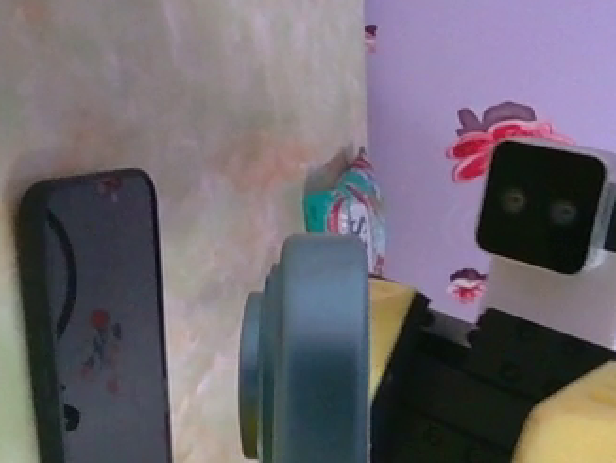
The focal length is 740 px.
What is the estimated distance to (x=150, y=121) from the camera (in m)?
0.323

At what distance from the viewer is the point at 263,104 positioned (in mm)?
454

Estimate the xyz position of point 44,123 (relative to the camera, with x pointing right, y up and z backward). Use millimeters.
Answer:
(-90, 36, -254)

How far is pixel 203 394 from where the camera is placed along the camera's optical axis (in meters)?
0.372

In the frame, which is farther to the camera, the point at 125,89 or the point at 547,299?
the point at 125,89

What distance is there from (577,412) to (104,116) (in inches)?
8.03

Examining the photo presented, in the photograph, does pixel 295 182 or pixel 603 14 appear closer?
pixel 295 182

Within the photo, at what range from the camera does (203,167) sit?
372 mm

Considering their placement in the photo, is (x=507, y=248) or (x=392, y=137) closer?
(x=507, y=248)

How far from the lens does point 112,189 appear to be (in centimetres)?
27.1

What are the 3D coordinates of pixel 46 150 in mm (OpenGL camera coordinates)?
(-89, 28, -255)

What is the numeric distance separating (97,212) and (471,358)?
14.0 cm

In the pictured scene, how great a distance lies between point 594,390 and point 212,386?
0.236 metres

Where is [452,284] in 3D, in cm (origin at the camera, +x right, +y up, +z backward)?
(14.7, -5.4, -75.4)

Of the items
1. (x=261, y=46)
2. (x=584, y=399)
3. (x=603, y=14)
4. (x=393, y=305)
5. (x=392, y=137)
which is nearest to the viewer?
(x=584, y=399)

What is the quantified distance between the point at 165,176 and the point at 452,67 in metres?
0.455

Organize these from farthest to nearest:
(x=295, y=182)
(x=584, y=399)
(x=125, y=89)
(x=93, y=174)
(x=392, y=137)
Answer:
(x=392, y=137) → (x=295, y=182) → (x=125, y=89) → (x=93, y=174) → (x=584, y=399)

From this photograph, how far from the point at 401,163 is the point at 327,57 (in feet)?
0.621

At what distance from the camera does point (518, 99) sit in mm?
708

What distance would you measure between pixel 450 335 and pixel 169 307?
136mm

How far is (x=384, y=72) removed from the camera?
740 millimetres

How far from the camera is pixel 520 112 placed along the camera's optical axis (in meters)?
0.710

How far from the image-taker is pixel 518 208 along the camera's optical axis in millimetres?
256
